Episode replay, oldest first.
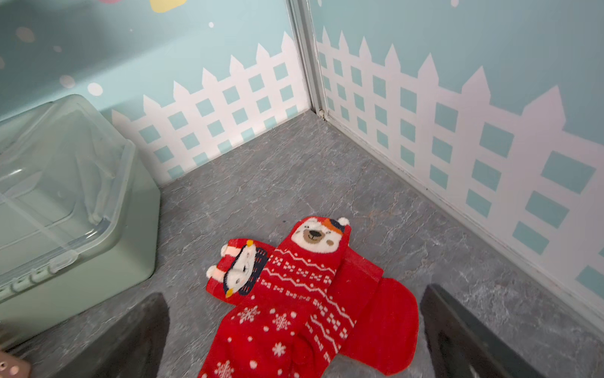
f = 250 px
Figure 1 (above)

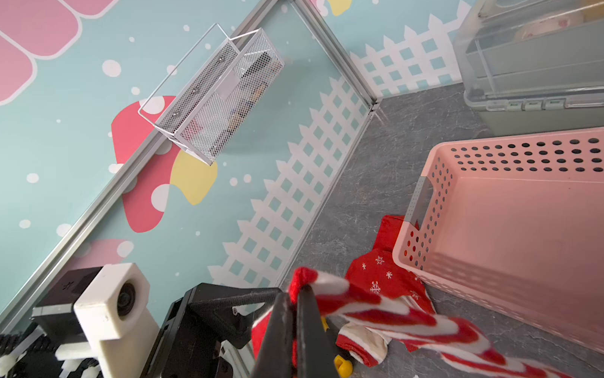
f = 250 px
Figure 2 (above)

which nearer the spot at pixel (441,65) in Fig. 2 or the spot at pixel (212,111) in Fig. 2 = the spot at pixel (212,111) in Fig. 2
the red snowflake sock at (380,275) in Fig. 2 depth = 44.6 centimetres
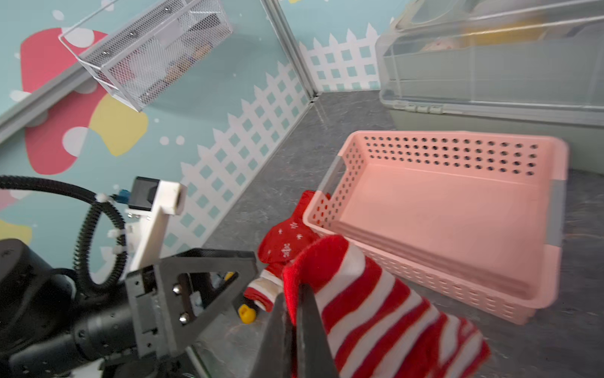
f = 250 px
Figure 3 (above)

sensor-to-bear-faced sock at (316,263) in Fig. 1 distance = 30.8 centimetres
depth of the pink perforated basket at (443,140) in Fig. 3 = 42.0 centimetres
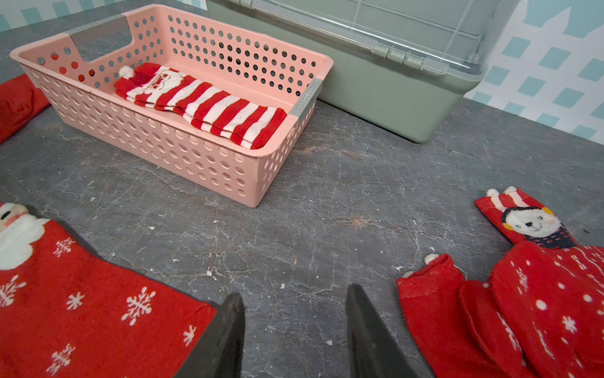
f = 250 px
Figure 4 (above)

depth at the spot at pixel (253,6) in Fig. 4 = 34.0 centimetres
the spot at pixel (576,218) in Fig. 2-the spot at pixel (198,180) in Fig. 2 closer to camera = the spot at pixel (576,218) in Fig. 2
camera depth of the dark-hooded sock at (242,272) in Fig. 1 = 33.9 centimetres
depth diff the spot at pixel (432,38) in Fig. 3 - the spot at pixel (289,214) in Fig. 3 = -21.6 centimetres
